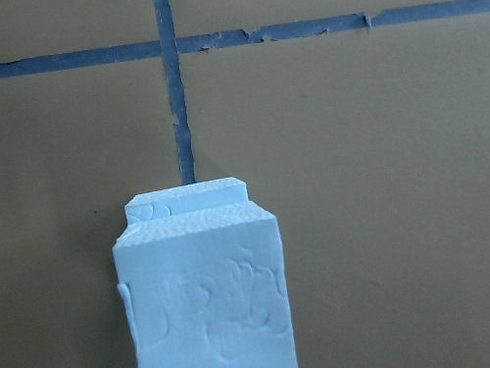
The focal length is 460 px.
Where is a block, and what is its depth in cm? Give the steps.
Location: (199, 254)
Edge pixels: (119, 291), (283, 270)
Apparent size = √((283 − 119)² + (291 − 270)²) = 165 px
True size ≈ 5.8 cm
Depth = focal length × true size / apparent size = 460 × 5.8 / 165 = 16.2 cm
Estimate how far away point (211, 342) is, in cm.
16.0
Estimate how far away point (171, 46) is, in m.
0.280
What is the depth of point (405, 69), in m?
0.293
